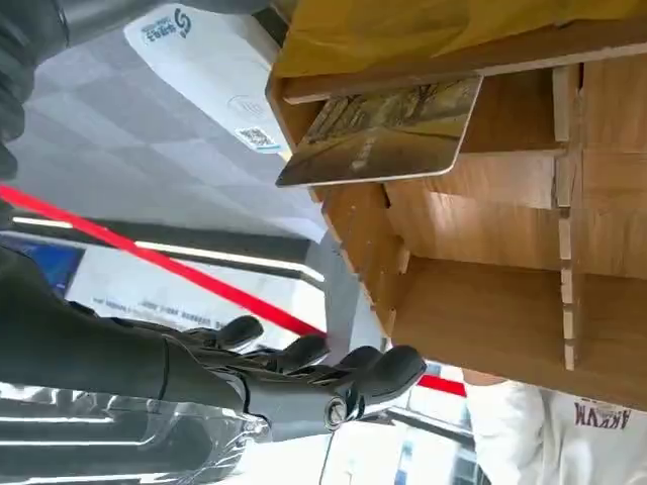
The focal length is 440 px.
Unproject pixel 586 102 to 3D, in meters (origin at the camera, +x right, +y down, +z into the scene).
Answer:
(0.083, -0.044, 0.140)

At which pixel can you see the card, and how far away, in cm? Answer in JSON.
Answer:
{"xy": [378, 132], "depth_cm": 12.8}

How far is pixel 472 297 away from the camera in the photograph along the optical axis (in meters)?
0.247

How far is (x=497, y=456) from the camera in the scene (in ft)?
2.225

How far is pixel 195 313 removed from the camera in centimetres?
364.8

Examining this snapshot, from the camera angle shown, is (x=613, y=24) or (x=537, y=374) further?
(x=537, y=374)

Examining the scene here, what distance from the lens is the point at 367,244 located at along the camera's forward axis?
0.781 feet

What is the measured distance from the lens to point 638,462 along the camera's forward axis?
61.2cm

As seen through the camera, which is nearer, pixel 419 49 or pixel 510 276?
pixel 419 49

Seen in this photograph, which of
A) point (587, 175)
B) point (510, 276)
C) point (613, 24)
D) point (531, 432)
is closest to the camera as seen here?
point (613, 24)

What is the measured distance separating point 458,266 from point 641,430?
580mm

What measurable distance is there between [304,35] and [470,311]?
16.6 centimetres

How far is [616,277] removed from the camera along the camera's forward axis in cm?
21.6

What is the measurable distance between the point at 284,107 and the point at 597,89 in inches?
4.14

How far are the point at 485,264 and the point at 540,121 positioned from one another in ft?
0.413

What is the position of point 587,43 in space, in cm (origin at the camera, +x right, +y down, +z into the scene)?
(6.6, -4.9, 11.0)

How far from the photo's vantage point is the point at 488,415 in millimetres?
683

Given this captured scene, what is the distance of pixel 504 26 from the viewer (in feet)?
0.408
